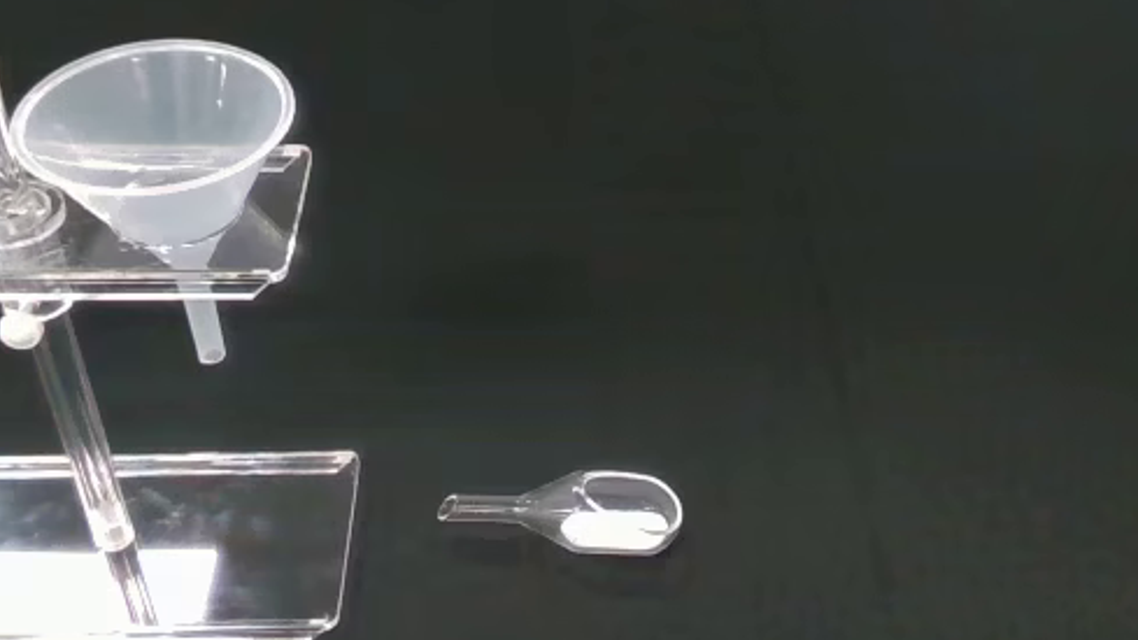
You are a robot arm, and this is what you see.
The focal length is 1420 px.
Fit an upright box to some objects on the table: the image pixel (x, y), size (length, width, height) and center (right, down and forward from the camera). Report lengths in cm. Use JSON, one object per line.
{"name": "clear glass flask", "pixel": [615, 513], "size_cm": [10.4, 2.9, 2.1], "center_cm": [-0.3, 8.5, 62.1]}

